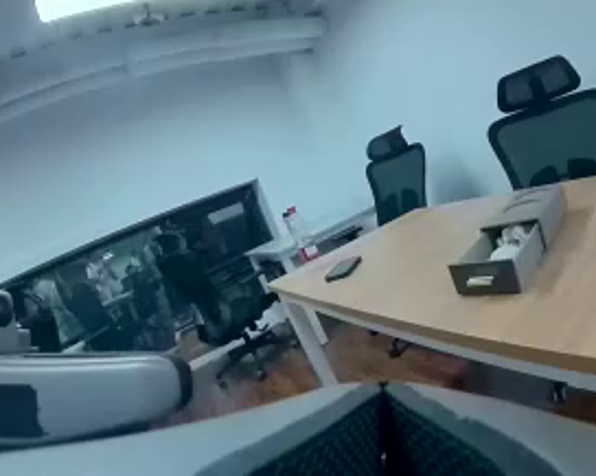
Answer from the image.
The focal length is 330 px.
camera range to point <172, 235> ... 229 centimeters
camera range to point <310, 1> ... 269 centimeters
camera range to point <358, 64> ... 258 centimeters
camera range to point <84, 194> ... 290 centimeters
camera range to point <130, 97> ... 298 centimeters
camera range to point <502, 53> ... 148 centimeters
